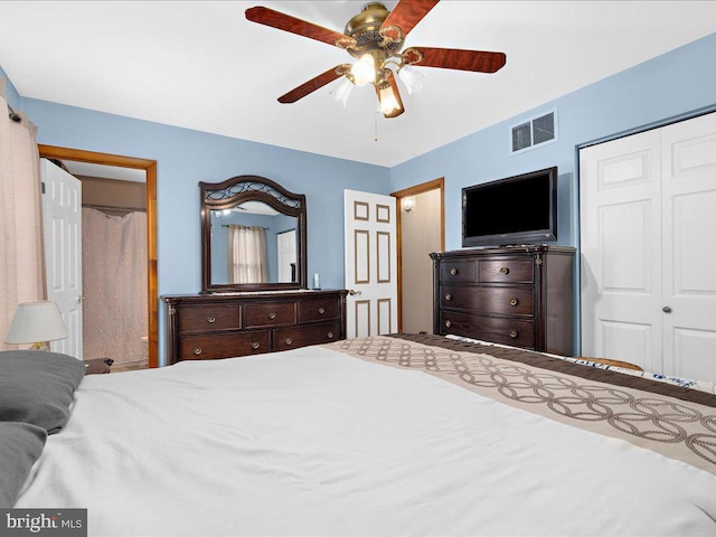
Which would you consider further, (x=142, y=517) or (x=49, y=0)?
(x=49, y=0)

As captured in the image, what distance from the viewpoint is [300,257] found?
13.5 feet

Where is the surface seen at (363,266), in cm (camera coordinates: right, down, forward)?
(6, -2, 432)

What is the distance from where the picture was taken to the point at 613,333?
271cm

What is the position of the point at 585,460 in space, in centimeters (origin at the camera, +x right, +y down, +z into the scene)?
(45, 38, 76)

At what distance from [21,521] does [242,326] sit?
9.19ft

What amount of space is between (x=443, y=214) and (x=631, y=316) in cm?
196

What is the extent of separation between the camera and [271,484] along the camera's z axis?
711 millimetres

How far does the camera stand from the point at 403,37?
1.70 metres

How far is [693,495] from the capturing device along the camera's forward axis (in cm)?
65

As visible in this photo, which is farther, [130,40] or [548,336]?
[548,336]

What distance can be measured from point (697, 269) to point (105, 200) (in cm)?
595

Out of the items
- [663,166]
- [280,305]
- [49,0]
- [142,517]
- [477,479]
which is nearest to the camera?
[142,517]

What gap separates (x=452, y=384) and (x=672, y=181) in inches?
87.2

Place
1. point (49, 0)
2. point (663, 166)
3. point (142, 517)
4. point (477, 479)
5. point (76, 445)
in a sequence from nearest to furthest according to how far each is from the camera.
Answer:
point (142, 517) < point (477, 479) < point (76, 445) < point (49, 0) < point (663, 166)

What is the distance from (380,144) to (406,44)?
183cm

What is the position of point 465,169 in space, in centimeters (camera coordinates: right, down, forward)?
(107, -99, 380)

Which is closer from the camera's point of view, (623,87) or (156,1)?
(156,1)

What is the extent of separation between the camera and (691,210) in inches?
91.6

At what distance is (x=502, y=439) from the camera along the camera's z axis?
0.88m

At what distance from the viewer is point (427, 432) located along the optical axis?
92 centimetres

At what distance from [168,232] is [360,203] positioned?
197 centimetres

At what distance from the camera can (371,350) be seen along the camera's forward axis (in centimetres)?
185
